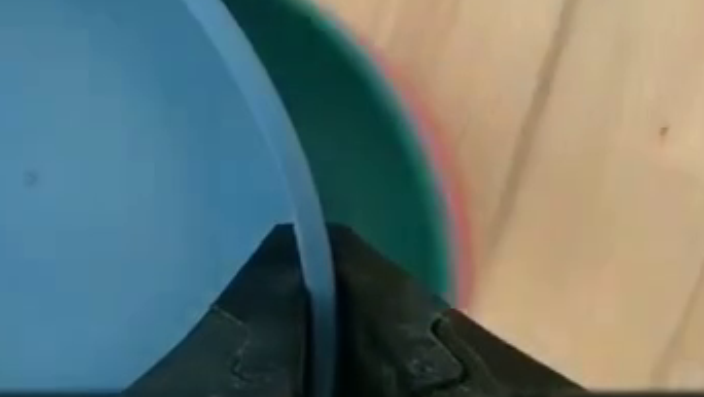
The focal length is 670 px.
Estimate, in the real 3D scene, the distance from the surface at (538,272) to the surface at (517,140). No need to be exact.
7 centimeters

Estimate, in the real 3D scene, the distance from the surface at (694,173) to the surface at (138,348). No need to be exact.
31 centimeters

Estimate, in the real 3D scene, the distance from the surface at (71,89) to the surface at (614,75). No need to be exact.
31 centimeters

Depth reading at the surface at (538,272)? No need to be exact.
37 centimeters

